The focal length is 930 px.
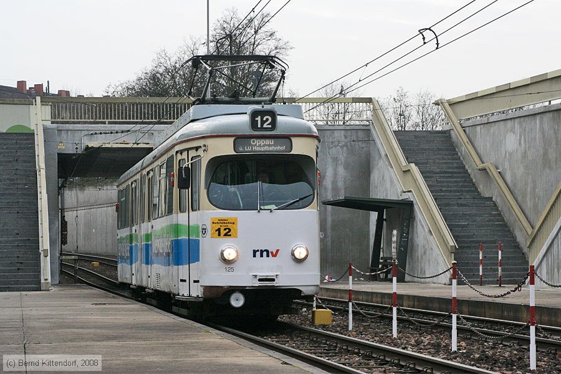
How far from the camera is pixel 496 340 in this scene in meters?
13.6

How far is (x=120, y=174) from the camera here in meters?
49.7

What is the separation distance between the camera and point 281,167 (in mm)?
14781

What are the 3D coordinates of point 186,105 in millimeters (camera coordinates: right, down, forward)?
(-3567, -3097, 34969)

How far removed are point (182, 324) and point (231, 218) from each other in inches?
71.0

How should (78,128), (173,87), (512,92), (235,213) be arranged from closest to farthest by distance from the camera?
(235,213)
(512,92)
(78,128)
(173,87)

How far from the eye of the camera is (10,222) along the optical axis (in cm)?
2967

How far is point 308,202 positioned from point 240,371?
5.92 m

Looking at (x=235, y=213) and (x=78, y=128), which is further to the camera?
(x=78, y=128)

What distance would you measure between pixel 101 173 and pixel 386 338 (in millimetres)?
34890

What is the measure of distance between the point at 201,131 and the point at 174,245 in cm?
225

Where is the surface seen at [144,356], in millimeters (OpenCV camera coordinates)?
(-1506, 1887, 10281)

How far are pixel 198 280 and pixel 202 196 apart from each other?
4.41ft

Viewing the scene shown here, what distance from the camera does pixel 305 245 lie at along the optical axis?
48.1 feet

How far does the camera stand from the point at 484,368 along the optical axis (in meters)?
11.3

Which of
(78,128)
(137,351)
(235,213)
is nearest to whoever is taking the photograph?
(137,351)

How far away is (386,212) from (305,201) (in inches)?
735

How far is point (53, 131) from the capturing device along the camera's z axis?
3425 centimetres

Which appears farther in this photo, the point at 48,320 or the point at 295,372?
the point at 48,320

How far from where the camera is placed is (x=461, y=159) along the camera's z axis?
32.4m

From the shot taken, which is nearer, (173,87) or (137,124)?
(137,124)

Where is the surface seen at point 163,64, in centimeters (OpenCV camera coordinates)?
(-816, -850, 6425)

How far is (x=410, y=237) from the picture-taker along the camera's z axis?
98.6ft
